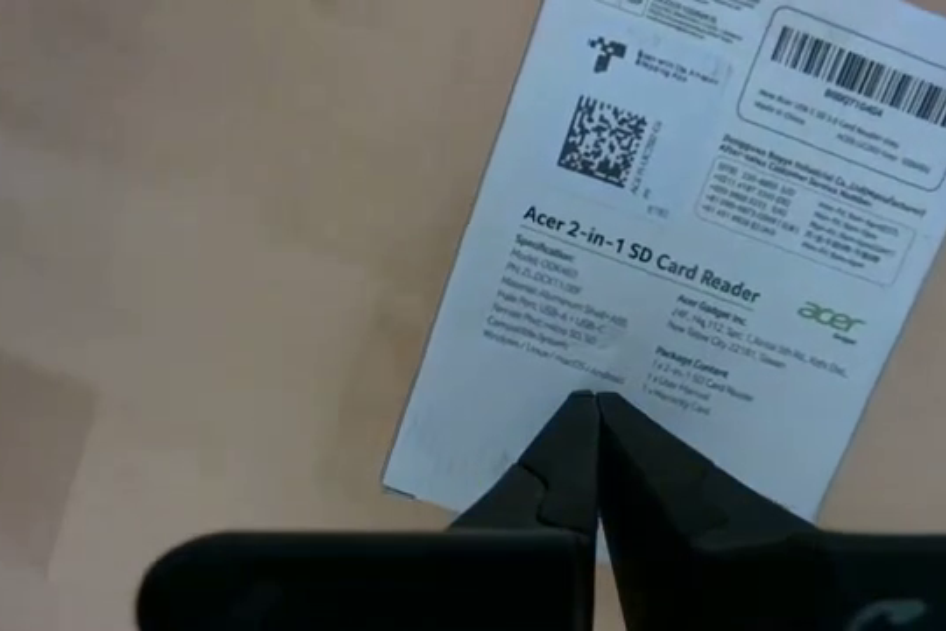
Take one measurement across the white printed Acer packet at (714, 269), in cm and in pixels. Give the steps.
True span ≈ 7.9 cm
Edge pixels: (482, 189), (899, 333)
Span in pixels = √((899 − 482)² + (333 − 189)²) = 441 px
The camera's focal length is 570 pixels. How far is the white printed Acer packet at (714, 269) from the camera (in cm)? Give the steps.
Distance = focal length × true span / span in pixels = 570 × 7.9 / 441 = 10.2 cm
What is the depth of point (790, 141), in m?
0.100
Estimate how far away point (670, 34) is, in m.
0.093
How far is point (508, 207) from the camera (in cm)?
9.5
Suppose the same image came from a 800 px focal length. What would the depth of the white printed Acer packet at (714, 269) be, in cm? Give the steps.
Distance = focal length × true span / span in pixels = 800 × 7.9 / 441 = 14.3 cm
